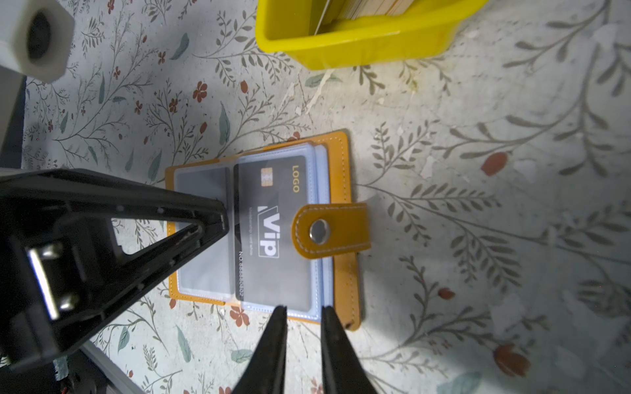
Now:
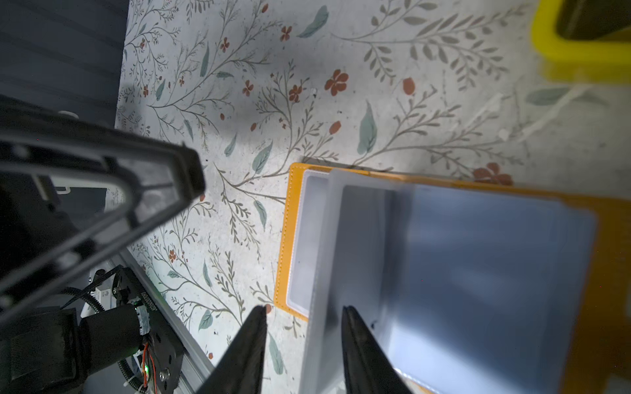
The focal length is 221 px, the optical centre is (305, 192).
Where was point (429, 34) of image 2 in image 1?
[250, 47]
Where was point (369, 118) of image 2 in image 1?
[224, 115]
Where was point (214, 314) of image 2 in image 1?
[130, 329]
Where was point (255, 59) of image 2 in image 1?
[141, 82]
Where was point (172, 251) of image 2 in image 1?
hidden
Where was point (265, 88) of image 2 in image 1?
[151, 105]
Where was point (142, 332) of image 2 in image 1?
[59, 377]
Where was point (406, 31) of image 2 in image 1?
[237, 47]
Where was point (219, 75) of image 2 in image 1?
[114, 99]
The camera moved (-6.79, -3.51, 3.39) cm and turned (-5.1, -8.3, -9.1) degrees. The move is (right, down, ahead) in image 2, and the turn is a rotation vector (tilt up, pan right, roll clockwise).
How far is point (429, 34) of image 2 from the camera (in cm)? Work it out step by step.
Same point in image 1: (250, 47)
Lens distortion: small, but non-square pixels can throw off triangulation
Depth by eye: about 12.1 cm
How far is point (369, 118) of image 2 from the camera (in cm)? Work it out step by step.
Same point in image 1: (224, 115)
Lens distortion: small
With the camera's turn undone = (224, 115) rotated by (5.1, 8.3, 9.1) degrees = (271, 86)
Shift in x = 271 - 369 = -98 px
Pixels from centre = 271 - 305 = -34 px
Depth = (focal length * move right - pixels from centre * move ahead) / shift = (221 * (-6.79) - (-34) * 3.39) / (-98) = (-1500.59 - (-115.26)) / (-98) = -1385.33 / (-98) = 14.1 cm
